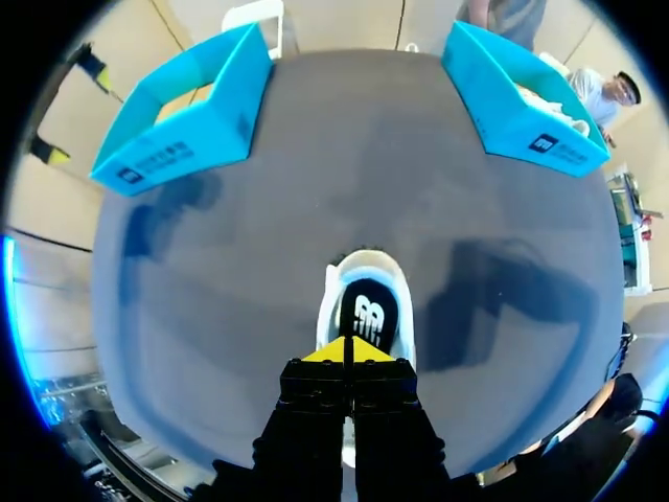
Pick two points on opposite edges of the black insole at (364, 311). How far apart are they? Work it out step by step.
True span ≈ 5.5 cm
Edges: (341, 304), (397, 321)
Span in pixels = √((397 - 341)² + (321 - 304)²) = 59 px
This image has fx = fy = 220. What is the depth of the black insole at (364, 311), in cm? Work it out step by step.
Distance from the camera = focal length · true span / span in pixels = 220 · 5.5 / 59 = 20.5 cm
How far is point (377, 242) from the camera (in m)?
0.29
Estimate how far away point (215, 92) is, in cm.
17.7
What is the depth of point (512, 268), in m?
0.28
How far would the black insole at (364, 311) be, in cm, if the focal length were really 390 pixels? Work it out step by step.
Distance from the camera = focal length · true span / span in pixels = 390 · 5.5 / 59 = 36.4 cm
